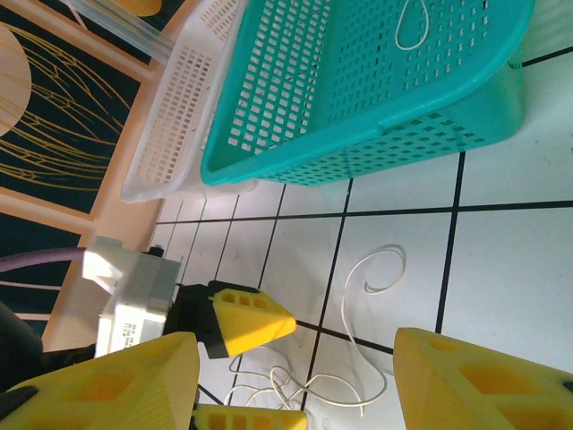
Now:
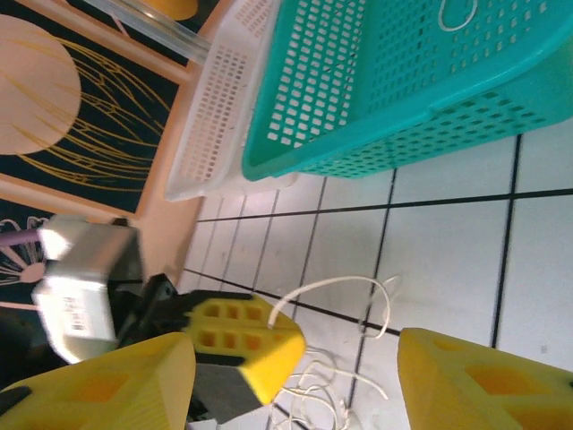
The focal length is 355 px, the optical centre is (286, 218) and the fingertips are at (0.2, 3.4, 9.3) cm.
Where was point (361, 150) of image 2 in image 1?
[318, 159]
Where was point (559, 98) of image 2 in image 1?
[496, 121]
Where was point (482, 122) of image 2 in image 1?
[429, 139]
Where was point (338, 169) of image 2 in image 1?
[296, 177]
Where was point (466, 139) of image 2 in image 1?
[416, 154]
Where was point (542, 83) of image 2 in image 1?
[480, 107]
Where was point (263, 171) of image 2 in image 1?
[223, 176]
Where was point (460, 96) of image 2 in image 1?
[408, 115]
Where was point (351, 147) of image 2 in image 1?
[307, 157]
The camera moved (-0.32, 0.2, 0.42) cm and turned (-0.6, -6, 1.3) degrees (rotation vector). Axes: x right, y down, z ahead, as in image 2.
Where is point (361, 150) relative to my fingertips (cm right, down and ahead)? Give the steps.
Match in image 1: (318, 159)
Lens distortion: small
With the camera's turn undone = (318, 159) rotated by (0.6, 6, -1.3) degrees = (355, 153)
Parallax in x = 355 - 361 = -6 px, too small to triangulate
Estimated depth ≈ 25.0 cm
Right of the camera = (x - centre x) × depth / focal length = (361 - 286) × 25.0 / 355 = 5.3 cm
Down from the camera = (y - centre y) × depth / focal length = (150 - 218) × 25.0 / 355 = -4.8 cm
From the fingertips = (right, down, depth) - fingertips = (5.3, -4.8, 25.0) - (0.2, 3.4, 9.3) = (5.1, -8.2, 15.7) cm
Would closing now pinch that exact spot? no
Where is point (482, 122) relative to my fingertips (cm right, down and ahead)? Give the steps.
Match in image 1: (429, 139)
Lens distortion: small
With the camera's turn undone = (429, 139) rotated by (0.6, 6, -1.3) degrees = (473, 127)
Parallax in x = 473 - 482 = -9 px, too small to triangulate
Estimated depth ≈ 20.0 cm
Right of the camera ≈ 11.2 cm
Down from the camera ≈ -5.5 cm
From the fingertips = (right, down, depth) - fingertips = (11.2, -5.5, 20.0) - (0.2, 3.4, 9.3) = (11.0, -8.9, 10.7) cm
Would closing now pinch that exact spot? no
